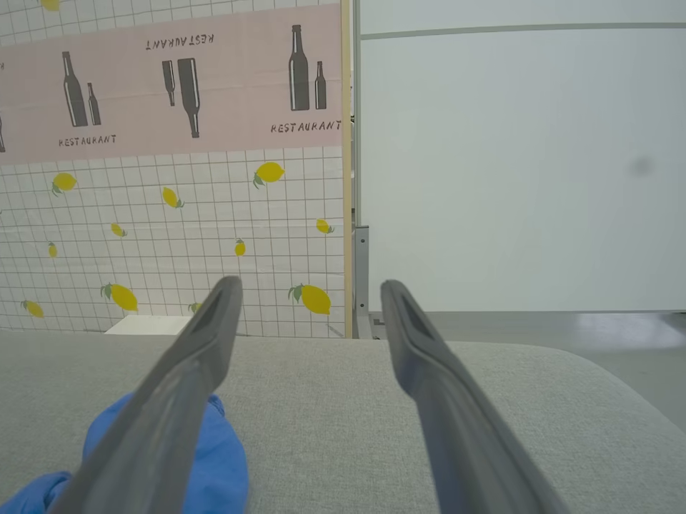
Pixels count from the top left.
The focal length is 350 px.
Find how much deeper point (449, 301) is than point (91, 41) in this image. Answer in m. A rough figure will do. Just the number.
0.41

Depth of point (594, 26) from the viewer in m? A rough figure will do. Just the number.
0.97

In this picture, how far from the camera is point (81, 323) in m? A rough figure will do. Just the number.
1.04

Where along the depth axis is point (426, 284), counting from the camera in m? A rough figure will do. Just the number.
1.18

